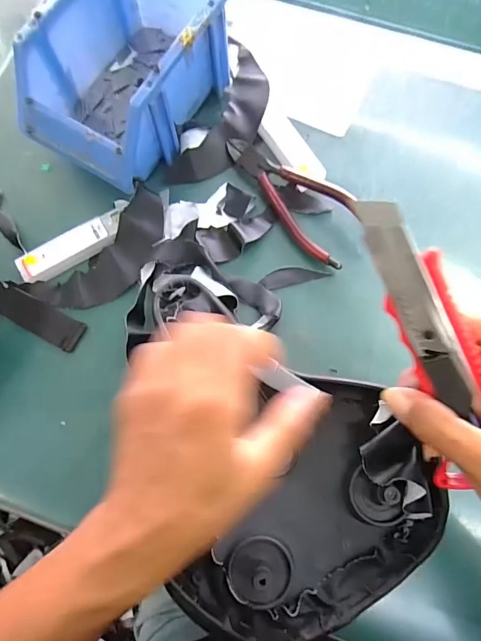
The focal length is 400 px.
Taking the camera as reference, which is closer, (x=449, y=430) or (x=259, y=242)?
(x=449, y=430)

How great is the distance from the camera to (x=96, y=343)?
1.092ft

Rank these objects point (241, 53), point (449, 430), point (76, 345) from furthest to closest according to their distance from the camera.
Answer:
point (241, 53), point (76, 345), point (449, 430)

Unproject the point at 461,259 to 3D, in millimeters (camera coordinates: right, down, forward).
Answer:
(192, -50, 354)

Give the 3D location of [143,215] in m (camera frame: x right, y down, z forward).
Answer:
(-0.084, -0.087, 0.360)

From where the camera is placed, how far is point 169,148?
0.375 meters

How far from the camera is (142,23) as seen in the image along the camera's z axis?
43.3 centimetres

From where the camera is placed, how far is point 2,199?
1.261ft

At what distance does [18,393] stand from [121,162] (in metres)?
0.205

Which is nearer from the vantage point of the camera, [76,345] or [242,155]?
[76,345]

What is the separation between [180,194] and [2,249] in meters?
0.166

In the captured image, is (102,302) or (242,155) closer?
(102,302)

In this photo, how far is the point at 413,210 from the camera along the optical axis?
36.7cm

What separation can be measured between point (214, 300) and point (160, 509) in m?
0.162

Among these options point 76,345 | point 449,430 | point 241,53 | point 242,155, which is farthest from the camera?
point 241,53

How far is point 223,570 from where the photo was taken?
0.225m

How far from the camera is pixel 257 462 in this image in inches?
7.23

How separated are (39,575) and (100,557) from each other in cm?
4.1

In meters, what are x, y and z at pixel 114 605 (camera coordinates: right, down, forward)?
(-0.056, 0.127, 0.165)

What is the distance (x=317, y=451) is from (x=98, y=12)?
0.417 m

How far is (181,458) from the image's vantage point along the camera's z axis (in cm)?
17.0

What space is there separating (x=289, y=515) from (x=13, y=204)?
359 millimetres

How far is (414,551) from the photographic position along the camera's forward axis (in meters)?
0.235
